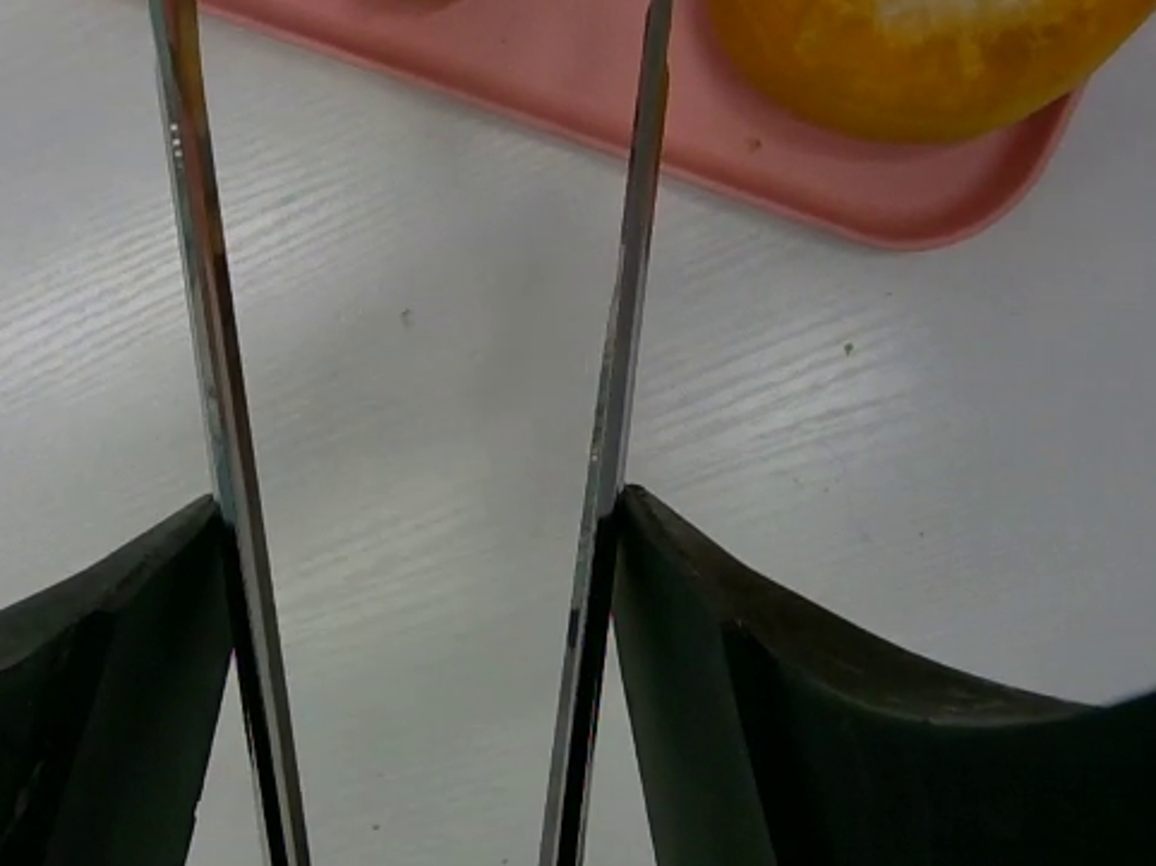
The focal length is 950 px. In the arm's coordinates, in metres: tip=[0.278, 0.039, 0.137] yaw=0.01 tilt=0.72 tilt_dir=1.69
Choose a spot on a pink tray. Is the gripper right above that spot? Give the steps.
Pink tray: at (540, 44)
Where the gripper would land: (482, 392)
Gap right in the image ≈ 0.016 m
Gap up in the image ≈ 0.089 m
Image right, in the arm's axes = (cos(yaw), sin(yaw)) = (cos(0.01), sin(0.01)) = (1.000, 0.010)
Image up, in the arm's axes = (-sin(yaw), cos(yaw)) = (-0.010, 1.000)
Move = gap right × image right + gap up × image up = 0.016 × (1.000, 0.010) + 0.089 × (-0.010, 1.000) = (0.015, 0.089) m
Target = tip + move = (0.278, 0.039) + (0.015, 0.089) = (0.293, 0.128) m
Length of the move = √(0.015² + 0.089²) = 0.090 m
Lined up (within 0.02 m)? 0.090 ≥ 0.02, so no
